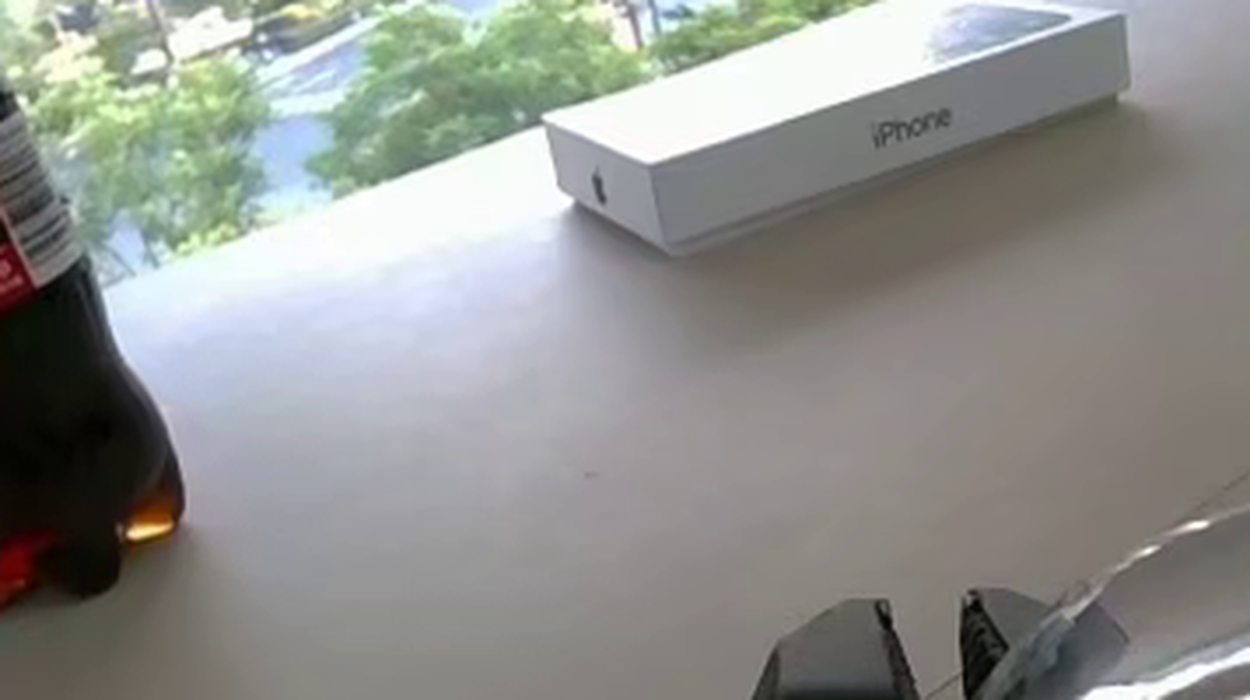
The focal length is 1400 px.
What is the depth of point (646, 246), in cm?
47.7
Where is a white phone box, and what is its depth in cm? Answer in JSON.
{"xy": [698, 155], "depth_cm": 45.2}
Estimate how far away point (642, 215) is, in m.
0.468
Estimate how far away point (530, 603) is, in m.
0.301
